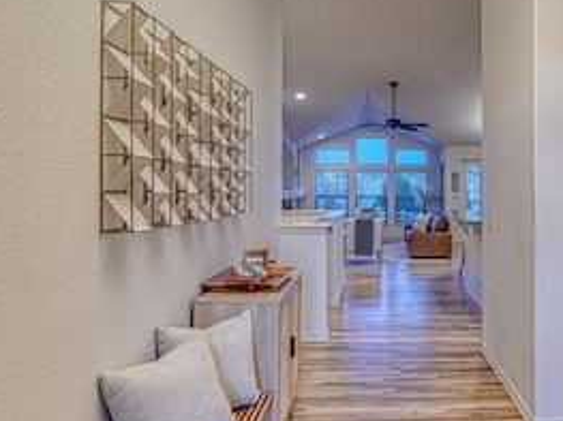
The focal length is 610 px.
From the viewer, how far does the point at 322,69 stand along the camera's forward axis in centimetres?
916

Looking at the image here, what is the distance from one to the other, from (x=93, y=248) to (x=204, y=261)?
3.94 ft

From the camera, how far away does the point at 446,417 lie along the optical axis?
3790mm

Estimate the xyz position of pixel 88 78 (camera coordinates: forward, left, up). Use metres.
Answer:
(2.17, 0.61, 0.45)

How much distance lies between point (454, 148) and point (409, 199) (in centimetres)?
218

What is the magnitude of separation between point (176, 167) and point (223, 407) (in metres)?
0.98

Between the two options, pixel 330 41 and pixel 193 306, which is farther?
pixel 330 41

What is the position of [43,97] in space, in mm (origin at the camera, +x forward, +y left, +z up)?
(1936, 654, 342)

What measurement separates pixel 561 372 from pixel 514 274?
682 mm

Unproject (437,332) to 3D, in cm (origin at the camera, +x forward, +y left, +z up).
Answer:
(573, -148, -113)

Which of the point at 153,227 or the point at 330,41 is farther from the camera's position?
the point at 330,41

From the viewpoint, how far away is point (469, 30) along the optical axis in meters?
7.42

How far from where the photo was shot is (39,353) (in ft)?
6.54

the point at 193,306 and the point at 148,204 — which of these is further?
the point at 193,306

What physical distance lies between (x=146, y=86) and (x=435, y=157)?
1400cm

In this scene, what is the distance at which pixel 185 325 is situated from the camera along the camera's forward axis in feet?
10.3

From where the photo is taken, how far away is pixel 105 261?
2362 millimetres

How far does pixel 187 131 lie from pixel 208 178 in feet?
1.38

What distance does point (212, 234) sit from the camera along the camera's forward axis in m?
3.57

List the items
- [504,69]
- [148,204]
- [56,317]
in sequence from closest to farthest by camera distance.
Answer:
[56,317] → [148,204] → [504,69]

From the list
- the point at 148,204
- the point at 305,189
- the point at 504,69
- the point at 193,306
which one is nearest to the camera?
the point at 148,204

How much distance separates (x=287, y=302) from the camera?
3624 millimetres

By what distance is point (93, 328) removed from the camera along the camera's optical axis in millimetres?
2291
